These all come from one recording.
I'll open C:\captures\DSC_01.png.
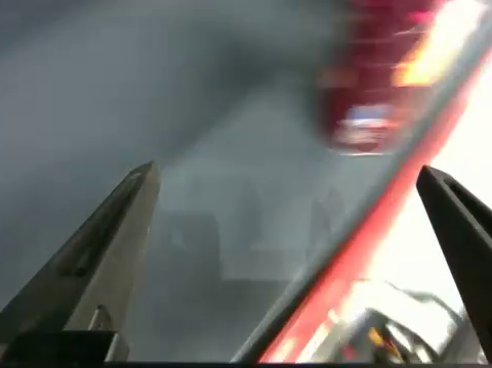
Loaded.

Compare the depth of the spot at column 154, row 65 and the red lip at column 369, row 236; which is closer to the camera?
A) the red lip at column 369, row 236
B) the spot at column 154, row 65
A) the red lip at column 369, row 236
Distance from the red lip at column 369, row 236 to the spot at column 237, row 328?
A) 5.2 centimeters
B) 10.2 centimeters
B) 10.2 centimeters
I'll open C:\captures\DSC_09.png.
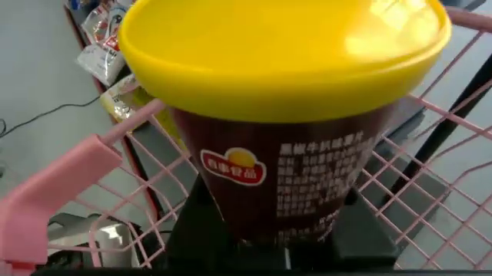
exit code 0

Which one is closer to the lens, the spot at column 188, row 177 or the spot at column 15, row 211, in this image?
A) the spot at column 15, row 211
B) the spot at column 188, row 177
A) the spot at column 15, row 211
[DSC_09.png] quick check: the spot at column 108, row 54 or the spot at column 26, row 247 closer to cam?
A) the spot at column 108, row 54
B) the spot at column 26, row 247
B) the spot at column 26, row 247
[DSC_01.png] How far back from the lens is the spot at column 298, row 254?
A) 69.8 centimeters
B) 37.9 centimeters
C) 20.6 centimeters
C) 20.6 centimeters
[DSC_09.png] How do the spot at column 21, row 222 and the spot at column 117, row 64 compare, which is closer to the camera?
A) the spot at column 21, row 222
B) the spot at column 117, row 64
A) the spot at column 21, row 222
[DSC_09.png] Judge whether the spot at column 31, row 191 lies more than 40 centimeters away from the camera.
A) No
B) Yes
A) No
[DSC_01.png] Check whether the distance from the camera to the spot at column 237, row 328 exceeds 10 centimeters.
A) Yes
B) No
A) Yes
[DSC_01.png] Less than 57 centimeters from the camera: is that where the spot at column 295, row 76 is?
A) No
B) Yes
B) Yes
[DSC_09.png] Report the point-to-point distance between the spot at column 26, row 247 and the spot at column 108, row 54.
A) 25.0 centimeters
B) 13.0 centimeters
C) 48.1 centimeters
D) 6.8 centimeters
C) 48.1 centimeters
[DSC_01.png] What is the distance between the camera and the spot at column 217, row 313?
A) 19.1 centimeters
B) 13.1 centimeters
A) 19.1 centimeters
